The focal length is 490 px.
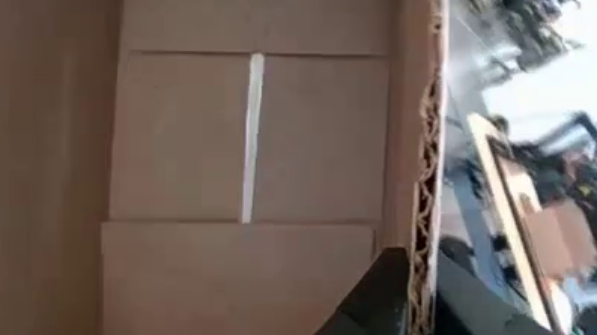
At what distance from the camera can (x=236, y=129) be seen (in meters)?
0.229

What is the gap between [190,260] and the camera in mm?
222

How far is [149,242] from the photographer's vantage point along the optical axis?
22.6 centimetres

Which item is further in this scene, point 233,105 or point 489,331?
point 233,105

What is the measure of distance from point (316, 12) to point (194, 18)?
0.056 m

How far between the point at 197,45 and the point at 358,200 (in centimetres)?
10.2

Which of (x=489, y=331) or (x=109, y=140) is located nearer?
(x=489, y=331)

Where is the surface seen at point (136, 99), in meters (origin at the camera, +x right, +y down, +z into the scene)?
(-0.072, -0.030, 0.235)

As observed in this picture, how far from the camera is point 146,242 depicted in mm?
227

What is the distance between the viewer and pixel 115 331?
0.746 ft

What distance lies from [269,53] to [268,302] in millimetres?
113

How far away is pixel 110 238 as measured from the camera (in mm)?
230

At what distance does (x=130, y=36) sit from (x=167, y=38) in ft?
0.055

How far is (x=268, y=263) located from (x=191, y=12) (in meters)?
0.120

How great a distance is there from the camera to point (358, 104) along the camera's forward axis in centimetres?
22.0

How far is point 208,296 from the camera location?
0.720ft

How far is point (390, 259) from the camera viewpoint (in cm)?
9.3

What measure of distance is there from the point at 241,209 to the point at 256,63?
0.067 m

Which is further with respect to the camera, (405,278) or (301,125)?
(301,125)

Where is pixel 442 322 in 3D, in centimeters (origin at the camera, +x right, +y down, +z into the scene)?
(2.3, 2.5, 7.4)

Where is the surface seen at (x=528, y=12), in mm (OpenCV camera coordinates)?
(1867, -1261, 3773)
